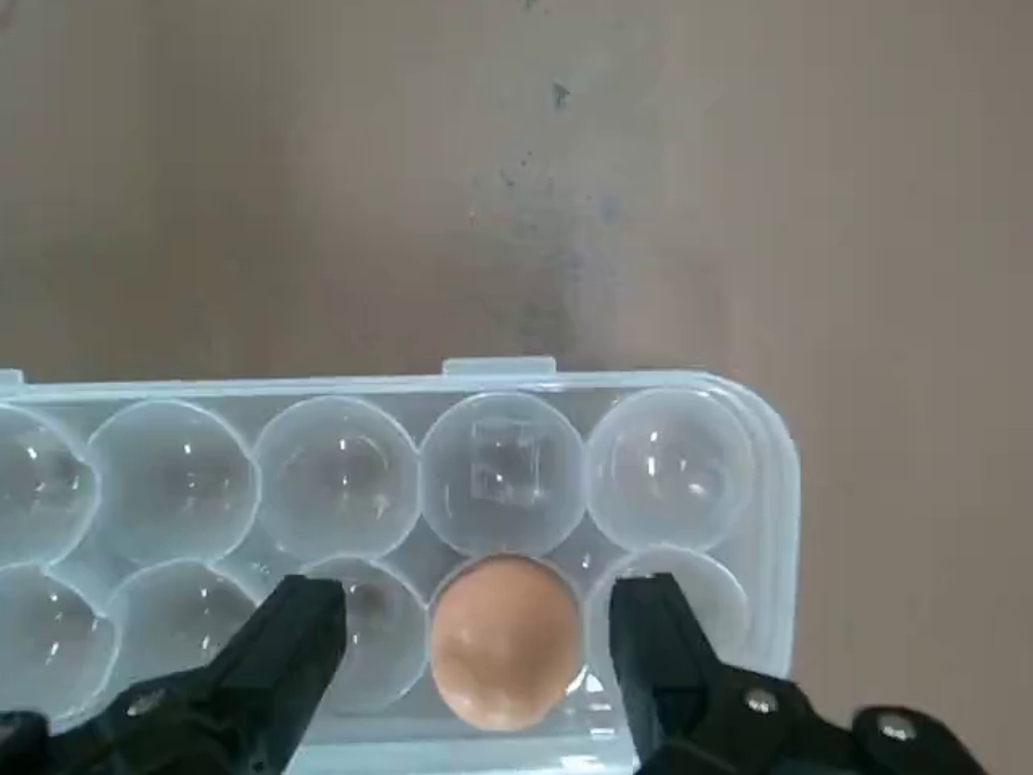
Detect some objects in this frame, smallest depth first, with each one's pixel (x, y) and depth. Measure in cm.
1. brown egg: [506, 643], 16.3 cm
2. clear plastic egg carton: [142, 523], 18.5 cm

